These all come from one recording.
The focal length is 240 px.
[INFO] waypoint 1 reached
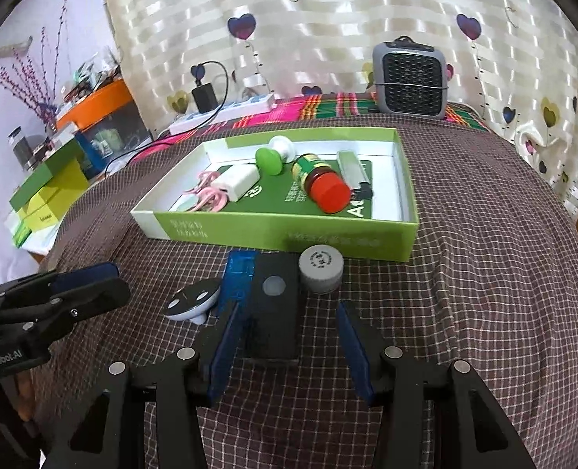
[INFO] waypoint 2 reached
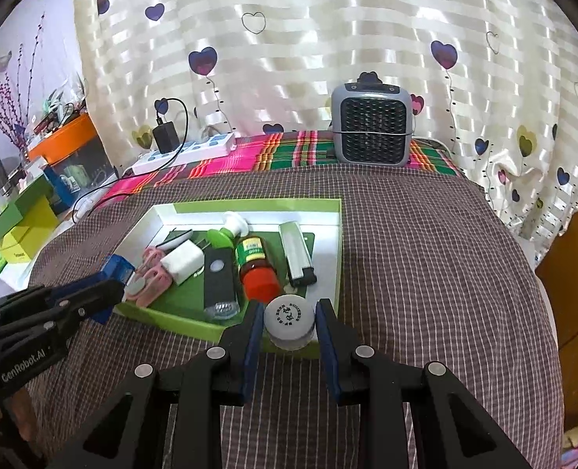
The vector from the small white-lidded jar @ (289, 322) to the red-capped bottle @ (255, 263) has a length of 0.085 meters.
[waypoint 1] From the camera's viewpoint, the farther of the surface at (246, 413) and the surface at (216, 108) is the surface at (216, 108).
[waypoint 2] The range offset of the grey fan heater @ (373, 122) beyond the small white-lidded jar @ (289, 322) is 0.184 meters.
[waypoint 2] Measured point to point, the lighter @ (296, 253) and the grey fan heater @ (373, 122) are 0.217 meters apart.
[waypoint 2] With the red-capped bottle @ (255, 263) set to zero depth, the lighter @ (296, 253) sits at 0.029 meters.
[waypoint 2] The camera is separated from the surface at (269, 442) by 0.112 meters.
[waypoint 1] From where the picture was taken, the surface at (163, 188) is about 0.234 meters away.
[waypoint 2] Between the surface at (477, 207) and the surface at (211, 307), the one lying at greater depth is the surface at (477, 207).
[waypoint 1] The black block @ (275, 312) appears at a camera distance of 0.121 meters.
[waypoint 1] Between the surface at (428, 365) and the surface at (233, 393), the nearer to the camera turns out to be the surface at (428, 365).
